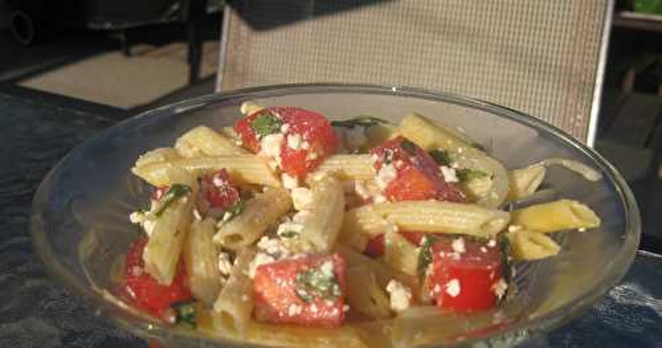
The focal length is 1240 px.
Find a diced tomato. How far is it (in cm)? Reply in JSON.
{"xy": [299, 134], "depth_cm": 39.0}
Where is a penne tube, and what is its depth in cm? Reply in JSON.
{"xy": [209, 166], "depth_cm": 39.9}
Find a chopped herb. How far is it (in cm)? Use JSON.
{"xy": [358, 122], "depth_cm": 43.1}
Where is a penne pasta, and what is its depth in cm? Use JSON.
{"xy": [430, 217], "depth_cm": 37.1}
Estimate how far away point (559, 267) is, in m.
0.354
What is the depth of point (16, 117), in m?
0.556
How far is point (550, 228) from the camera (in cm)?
37.2
